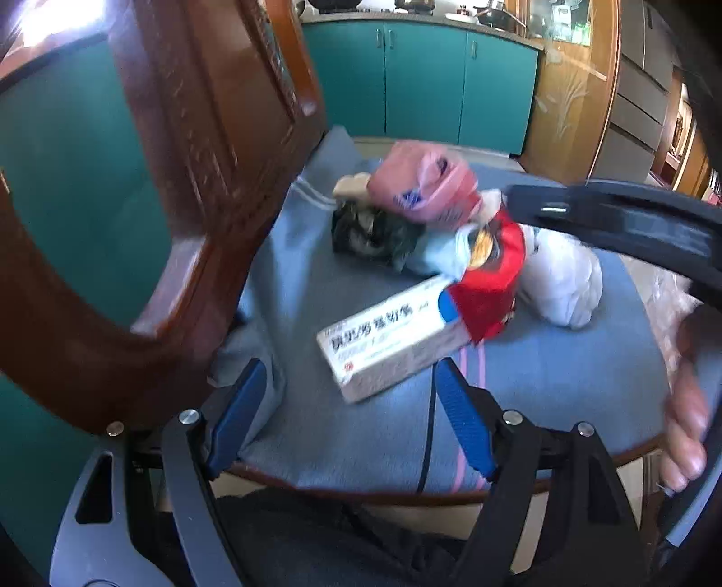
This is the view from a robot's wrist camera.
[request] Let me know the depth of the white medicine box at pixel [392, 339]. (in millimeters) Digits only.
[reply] 161
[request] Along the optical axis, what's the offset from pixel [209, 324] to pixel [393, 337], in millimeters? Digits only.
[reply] 33
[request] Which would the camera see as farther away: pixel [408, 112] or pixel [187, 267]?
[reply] pixel [408, 112]
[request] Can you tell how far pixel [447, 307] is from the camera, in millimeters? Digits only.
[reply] 167
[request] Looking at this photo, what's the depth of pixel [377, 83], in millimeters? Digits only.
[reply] 1119
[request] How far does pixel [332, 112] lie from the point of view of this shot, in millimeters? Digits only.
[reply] 1271
